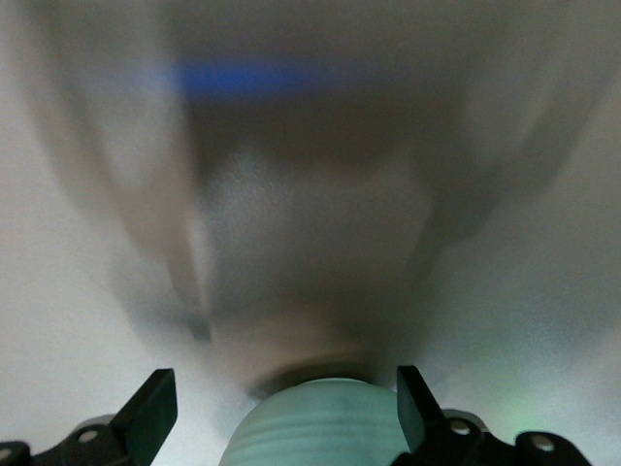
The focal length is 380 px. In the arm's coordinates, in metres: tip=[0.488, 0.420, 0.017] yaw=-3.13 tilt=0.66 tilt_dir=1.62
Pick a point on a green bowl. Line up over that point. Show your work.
Green bowl: pixel (310, 428)
Spot straight below the gripper: (288, 337)
Offset right in the picture ~ 0.009 m
Offset up in the picture ~ -0.013 m
Picture right, in the arm's axes = (cos(yaw), sin(yaw)) = (cos(-3.13), sin(-3.13)) = (-1.000, -0.012)
Picture up, in the arm's axes = (-sin(yaw), cos(yaw)) = (0.012, -1.000)
Move = offset right * picture right + offset up * picture up = 0.009 * (-1.000, -0.012) + (-0.013) * (0.012, -1.000) = (-0.009, 0.013) m
Target = tip + move = (0.488, 0.420) + (-0.009, 0.013) = (0.479, 0.433) m
Distance to move = sqrt((-0.009)**2 + 0.013**2) = 0.016 m
Already lined up (within 0.02 m)? 0.016 < 0.02, so yes
